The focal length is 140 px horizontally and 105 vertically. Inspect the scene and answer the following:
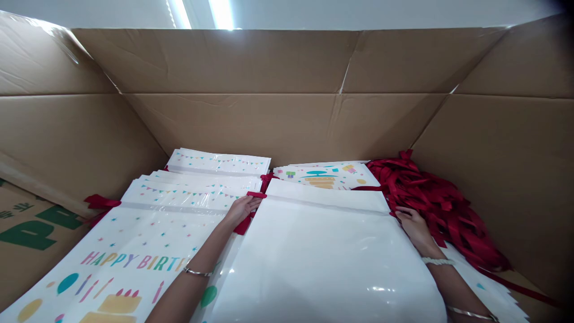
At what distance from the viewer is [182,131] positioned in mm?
559

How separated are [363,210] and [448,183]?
306 millimetres

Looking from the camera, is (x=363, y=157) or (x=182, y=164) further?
(x=363, y=157)

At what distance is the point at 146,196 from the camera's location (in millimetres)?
461

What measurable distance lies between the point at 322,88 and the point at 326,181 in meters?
0.454

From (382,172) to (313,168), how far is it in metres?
0.274

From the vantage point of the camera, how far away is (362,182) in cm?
57.4

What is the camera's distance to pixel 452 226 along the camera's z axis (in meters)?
0.379

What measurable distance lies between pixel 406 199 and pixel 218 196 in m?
0.632

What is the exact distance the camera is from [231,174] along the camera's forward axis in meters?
0.547

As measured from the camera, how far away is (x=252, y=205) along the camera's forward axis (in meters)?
0.450

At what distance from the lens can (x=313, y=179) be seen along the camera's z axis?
2.020ft

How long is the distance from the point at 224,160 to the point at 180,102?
0.991 feet

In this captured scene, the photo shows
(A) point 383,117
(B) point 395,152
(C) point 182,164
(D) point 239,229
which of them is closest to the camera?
(D) point 239,229

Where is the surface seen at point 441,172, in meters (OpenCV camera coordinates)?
(0.545, 0.045, 0.492)

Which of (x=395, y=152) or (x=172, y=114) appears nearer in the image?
(x=172, y=114)

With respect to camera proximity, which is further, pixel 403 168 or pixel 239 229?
pixel 403 168

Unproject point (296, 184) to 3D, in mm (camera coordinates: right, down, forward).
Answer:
(41, 110, 522)

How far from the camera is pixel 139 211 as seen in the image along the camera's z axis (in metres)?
0.433

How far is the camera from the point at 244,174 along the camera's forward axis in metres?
0.548

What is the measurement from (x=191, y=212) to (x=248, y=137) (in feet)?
1.351

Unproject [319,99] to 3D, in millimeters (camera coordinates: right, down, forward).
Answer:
(116, -288, 487)

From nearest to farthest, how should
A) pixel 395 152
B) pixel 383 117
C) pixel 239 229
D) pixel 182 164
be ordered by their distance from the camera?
pixel 239 229 → pixel 383 117 → pixel 182 164 → pixel 395 152
